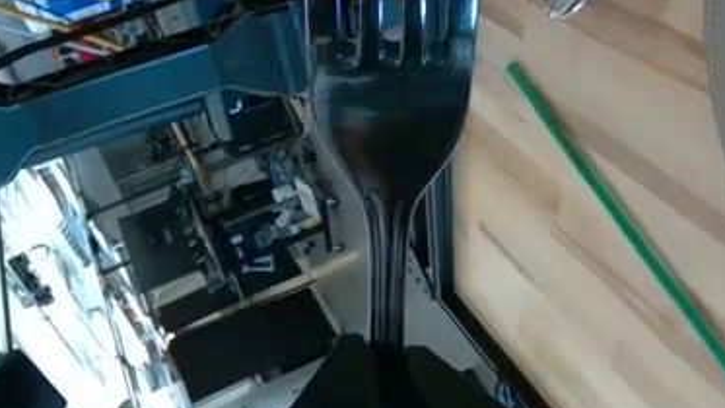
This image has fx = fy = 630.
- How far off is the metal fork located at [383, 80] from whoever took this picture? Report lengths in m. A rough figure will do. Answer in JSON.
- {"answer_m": 0.11}
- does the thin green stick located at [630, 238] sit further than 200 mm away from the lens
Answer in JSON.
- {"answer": true}
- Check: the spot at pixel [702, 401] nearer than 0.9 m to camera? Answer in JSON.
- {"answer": true}
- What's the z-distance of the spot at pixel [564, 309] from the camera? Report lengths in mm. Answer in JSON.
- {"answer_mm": 523}
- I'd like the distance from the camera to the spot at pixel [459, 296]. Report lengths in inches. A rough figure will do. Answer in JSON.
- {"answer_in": 29}
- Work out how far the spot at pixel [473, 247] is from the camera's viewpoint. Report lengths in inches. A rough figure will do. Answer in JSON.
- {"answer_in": 26}
